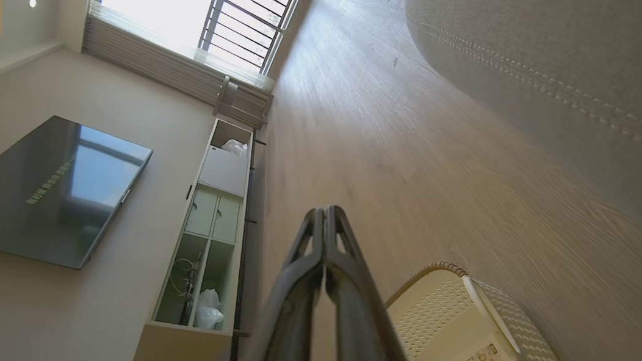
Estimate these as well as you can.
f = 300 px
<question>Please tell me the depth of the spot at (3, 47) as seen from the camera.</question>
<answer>218.7 centimetres</answer>
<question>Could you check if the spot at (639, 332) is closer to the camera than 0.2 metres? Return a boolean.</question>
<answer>false</answer>
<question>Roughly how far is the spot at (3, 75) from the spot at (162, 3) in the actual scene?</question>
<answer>141.6 centimetres</answer>
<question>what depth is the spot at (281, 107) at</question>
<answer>272.5 centimetres</answer>
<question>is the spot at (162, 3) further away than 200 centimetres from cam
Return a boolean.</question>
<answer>true</answer>
